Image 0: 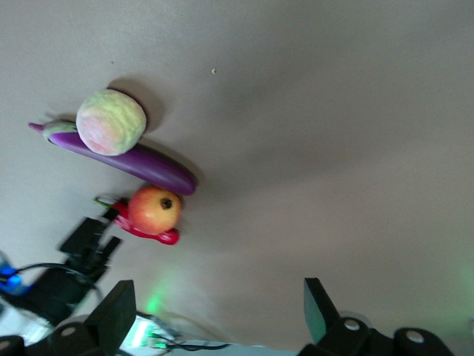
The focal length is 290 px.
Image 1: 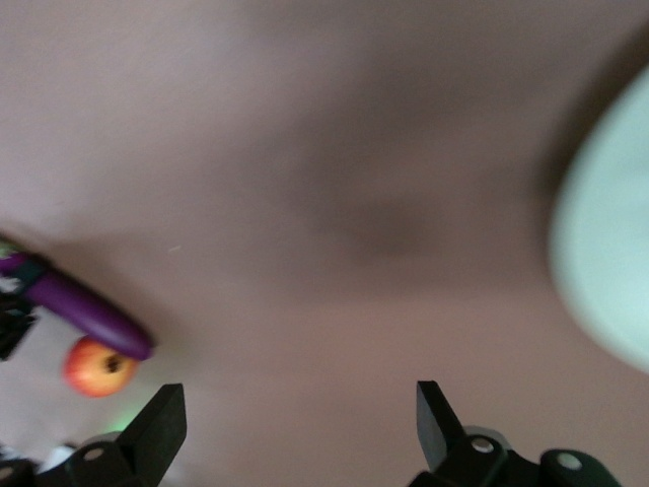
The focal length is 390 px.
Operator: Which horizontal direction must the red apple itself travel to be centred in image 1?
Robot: Right.
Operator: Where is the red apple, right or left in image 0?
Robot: Left.
